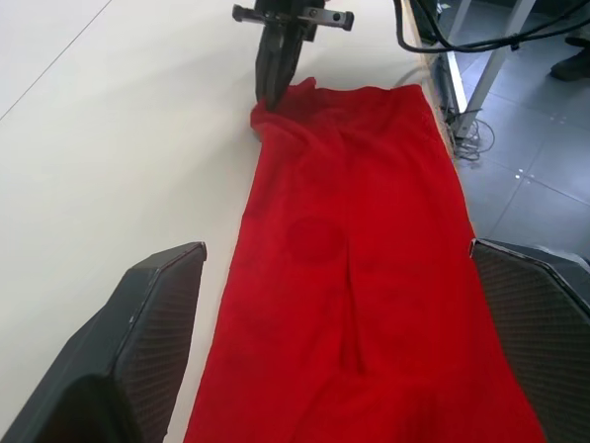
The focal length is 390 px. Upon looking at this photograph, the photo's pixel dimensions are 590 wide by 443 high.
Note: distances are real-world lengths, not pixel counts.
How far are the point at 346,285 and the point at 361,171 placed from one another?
0.288 ft

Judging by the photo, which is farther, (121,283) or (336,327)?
(336,327)

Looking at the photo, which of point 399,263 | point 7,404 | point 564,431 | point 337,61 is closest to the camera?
point 564,431

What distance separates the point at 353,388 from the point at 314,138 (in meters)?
0.167

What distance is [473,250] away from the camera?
0.326 feet

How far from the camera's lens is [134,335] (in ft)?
0.201

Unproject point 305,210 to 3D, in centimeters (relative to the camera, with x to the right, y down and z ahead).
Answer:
(0.7, -0.7, 24.9)

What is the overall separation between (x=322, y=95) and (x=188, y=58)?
126mm

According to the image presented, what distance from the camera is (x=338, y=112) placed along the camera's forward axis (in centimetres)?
30.4

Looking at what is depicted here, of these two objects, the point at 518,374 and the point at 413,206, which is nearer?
the point at 518,374

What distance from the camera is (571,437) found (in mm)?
65

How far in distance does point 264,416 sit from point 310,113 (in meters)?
0.215

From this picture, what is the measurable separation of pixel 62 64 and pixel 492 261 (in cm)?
37.0

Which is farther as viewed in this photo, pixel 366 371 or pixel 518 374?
pixel 366 371

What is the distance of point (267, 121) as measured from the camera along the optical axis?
28.5cm

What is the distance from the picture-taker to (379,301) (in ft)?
0.704

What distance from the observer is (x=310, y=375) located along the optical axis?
7.40 inches

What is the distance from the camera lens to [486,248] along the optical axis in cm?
9.4

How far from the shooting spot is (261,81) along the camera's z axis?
292 millimetres

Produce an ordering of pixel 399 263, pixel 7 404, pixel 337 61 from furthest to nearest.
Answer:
pixel 337 61
pixel 399 263
pixel 7 404

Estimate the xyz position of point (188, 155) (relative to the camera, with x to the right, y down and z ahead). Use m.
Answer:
(-0.071, -0.044, 0.260)

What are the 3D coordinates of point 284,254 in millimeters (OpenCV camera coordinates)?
(-6, 19, 231)

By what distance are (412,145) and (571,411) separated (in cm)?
23.8
